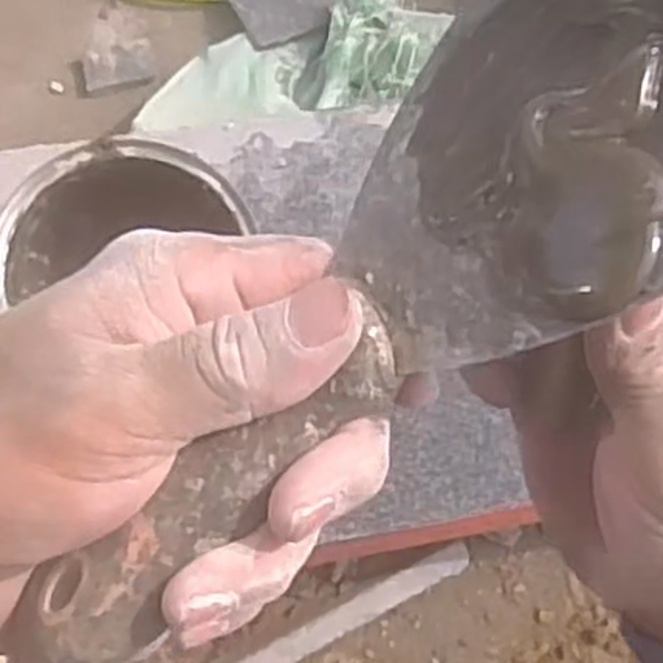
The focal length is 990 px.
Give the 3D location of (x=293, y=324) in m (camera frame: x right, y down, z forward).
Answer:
(-0.008, -0.001, 0.200)

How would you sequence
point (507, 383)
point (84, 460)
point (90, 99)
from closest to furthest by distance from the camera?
1. point (84, 460)
2. point (507, 383)
3. point (90, 99)

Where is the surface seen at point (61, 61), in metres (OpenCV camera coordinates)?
(-0.433, -0.434, 1.611)

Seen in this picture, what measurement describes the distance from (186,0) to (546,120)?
1502mm

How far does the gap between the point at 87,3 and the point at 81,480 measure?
5.152 ft

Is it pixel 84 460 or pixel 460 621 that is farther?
pixel 460 621

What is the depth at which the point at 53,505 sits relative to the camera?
0.20 m

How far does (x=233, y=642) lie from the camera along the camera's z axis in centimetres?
61.3

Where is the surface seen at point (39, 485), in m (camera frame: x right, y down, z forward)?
(-0.056, 0.030, 0.194)

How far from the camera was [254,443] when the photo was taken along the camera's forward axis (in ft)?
0.69

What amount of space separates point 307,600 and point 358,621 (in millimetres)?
35

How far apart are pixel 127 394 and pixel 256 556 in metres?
0.05

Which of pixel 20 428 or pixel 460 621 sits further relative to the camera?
pixel 460 621

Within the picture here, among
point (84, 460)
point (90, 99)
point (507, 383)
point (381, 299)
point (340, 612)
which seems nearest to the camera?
point (84, 460)

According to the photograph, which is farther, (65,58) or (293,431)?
(65,58)

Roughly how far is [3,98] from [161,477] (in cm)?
154.1

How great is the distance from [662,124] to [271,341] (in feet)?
0.29

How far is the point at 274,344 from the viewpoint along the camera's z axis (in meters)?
0.20

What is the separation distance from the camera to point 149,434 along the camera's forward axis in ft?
0.65

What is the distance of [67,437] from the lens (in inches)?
7.53

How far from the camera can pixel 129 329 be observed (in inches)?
8.45

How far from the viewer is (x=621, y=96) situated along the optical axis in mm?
195

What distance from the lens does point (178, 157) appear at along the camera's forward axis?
377 mm
